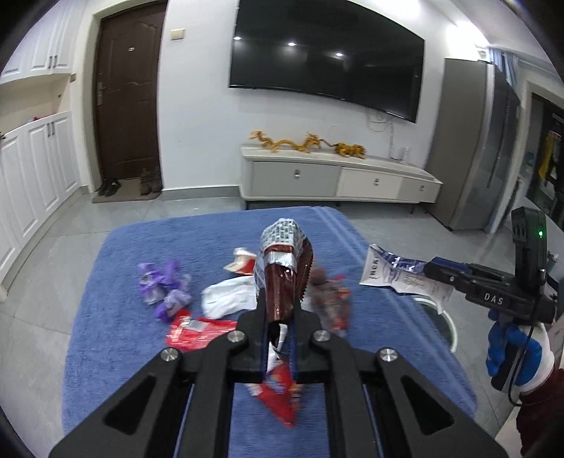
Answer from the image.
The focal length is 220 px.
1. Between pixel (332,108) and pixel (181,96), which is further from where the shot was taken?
pixel (332,108)
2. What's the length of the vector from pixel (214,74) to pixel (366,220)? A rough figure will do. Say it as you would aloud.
one thousand four hundred ninety-two millimetres
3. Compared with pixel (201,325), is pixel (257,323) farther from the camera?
no
